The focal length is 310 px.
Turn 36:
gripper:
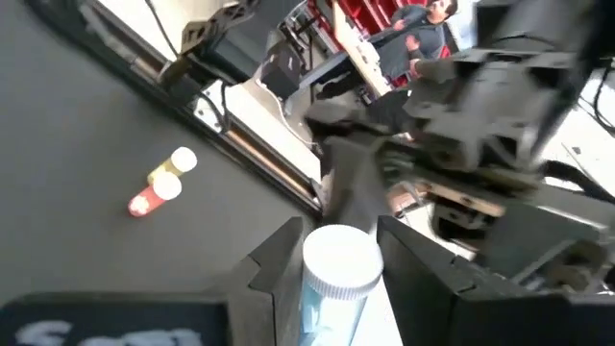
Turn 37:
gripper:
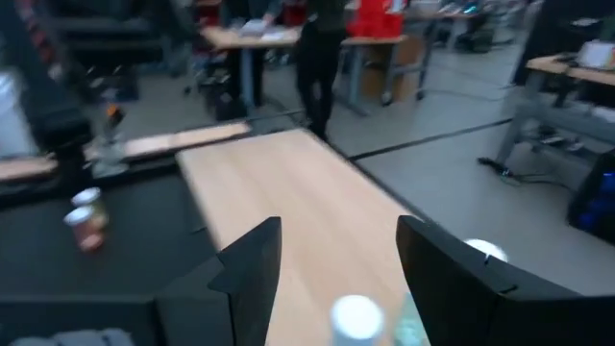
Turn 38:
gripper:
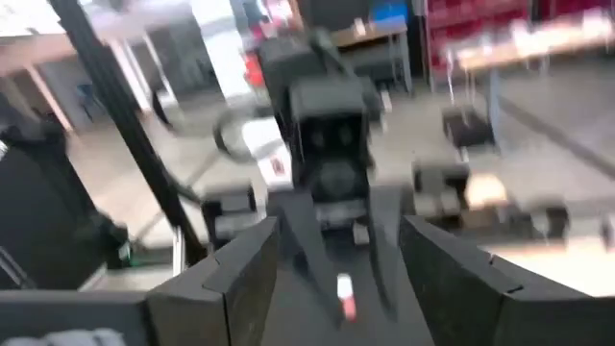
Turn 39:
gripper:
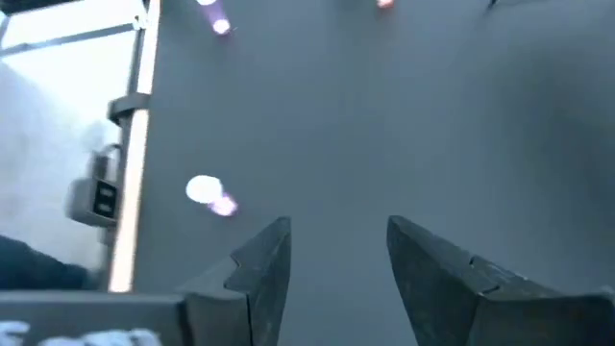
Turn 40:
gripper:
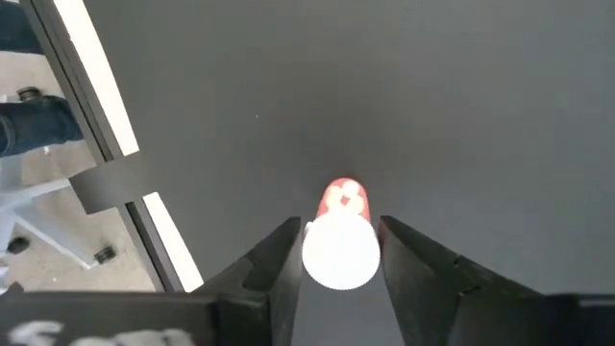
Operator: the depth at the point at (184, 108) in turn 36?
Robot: around 45.6 centimeters
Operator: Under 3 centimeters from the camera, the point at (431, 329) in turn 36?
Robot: no
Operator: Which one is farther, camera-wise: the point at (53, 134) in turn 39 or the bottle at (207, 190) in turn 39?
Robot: the point at (53, 134) in turn 39
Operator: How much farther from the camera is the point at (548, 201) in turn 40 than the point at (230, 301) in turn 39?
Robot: 9.6 centimeters
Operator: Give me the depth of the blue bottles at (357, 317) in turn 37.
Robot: around 16.2 centimeters
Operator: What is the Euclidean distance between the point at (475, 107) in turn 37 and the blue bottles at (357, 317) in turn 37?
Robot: around 409.3 centimeters
